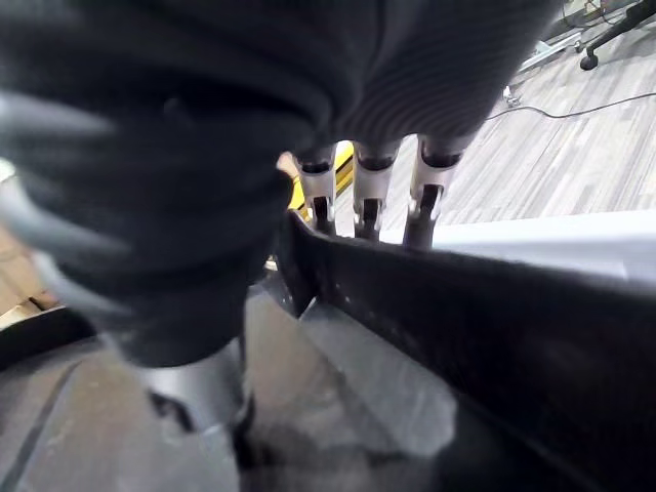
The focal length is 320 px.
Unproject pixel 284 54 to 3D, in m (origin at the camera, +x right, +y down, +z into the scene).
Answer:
(-0.004, -0.033, 0.051)

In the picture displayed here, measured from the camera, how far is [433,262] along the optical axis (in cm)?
9.6

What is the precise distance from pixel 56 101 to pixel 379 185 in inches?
4.23

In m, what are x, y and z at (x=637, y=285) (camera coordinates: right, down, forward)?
(0.068, 0.005, 0.067)

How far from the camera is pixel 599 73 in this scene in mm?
1182

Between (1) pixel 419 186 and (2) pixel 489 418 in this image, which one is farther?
(1) pixel 419 186

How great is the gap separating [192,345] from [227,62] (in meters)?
0.06

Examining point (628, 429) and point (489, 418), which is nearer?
point (628, 429)

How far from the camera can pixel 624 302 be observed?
0.218ft

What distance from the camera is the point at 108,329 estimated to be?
0.06 m

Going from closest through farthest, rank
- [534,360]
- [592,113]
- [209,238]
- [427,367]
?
[209,238]
[534,360]
[427,367]
[592,113]

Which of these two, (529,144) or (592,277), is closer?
(592,277)

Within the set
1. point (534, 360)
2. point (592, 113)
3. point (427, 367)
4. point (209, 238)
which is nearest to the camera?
point (209, 238)

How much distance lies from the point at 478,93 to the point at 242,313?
8.0cm

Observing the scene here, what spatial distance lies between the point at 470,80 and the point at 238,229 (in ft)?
0.21

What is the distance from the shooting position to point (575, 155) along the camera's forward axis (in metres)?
0.95

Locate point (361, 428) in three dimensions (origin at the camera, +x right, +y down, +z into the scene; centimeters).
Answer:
(1.6, 5.4, 10.4)

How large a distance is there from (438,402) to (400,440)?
0.055ft

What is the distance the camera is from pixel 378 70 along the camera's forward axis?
69mm

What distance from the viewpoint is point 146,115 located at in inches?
1.84

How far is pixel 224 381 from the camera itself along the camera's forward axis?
0.09m

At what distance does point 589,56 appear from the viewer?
1281 millimetres

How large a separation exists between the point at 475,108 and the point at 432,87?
0.061 feet
